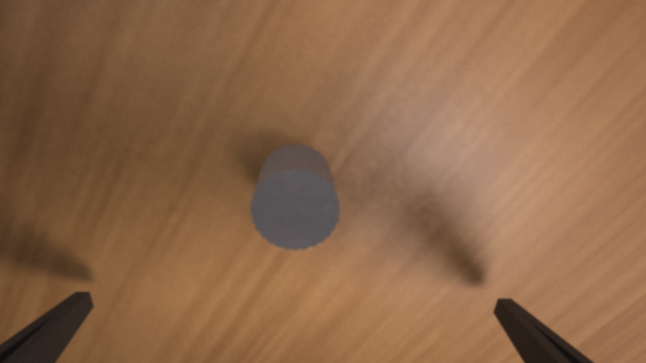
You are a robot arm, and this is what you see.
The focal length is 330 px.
**Question:** How far forward must the end effector still travel before its fingertips come level with the spot at pixel <578, 54>? No need to be exact.
**Answer:** 1 centimeter.

**Question:** Please check if the fingers are aligned to the spot at pixel <344, 318> within 0.8 centimeters.
**Answer:** Nope.

**Question:** Give the sideways, vertical and forward/back distances from the fingertips to the spot at pixel <530, 49>. No need to be exact.
**Answer:** Right 5 centimeters; up 6 centimeters; forward 1 centimeter.

**Question:** gap between jaw tips and the cap near <295, 199>? No need to be exact.
**Answer:** 4 centimeters.

**Question:** lateral offset of the spot at pixel <578, 54> from the end effector's fingertips. No need to be exact.
**Answer:** Right 6 centimeters.

**Question:** Compute the depth of the spot at pixel <344, 318> in camera coordinates. No need to be exact.
**Answer:** 10 centimeters.

